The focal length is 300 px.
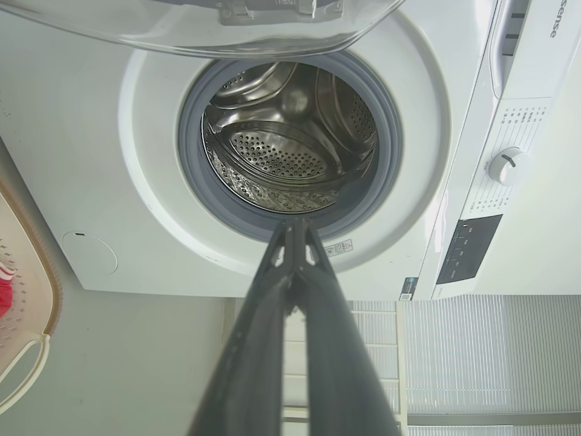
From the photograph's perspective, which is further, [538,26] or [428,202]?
[428,202]

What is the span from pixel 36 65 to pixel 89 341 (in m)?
0.613

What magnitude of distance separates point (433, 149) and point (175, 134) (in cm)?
39.0

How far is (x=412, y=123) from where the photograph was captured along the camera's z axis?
41.7 cm

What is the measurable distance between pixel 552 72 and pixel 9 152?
2.715ft

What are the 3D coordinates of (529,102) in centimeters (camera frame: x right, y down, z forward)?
(33.1, -15.9, 38.6)

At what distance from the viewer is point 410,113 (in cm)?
41.0

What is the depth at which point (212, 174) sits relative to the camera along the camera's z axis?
518 millimetres

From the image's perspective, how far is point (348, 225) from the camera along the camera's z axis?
1.728 feet

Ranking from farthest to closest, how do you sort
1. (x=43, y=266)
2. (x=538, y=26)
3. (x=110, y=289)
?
(x=110, y=289) > (x=43, y=266) > (x=538, y=26)

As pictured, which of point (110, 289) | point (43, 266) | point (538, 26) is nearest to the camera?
point (538, 26)

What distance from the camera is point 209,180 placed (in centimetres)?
51.0

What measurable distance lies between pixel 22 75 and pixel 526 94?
701 mm

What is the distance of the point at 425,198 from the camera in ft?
1.566

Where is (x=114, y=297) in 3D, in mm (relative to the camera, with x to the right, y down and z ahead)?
(-471, 214, 810)

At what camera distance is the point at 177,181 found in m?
0.503

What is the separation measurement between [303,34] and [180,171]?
0.280 metres

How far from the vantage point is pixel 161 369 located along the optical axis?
3.480ft

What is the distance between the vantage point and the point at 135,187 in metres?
0.494

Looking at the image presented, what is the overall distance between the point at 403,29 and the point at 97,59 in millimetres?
397

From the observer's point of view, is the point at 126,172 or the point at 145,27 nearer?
the point at 145,27

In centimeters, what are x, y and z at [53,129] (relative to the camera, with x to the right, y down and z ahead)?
(-36.1, -13.4, 45.0)

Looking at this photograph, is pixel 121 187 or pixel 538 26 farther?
pixel 121 187
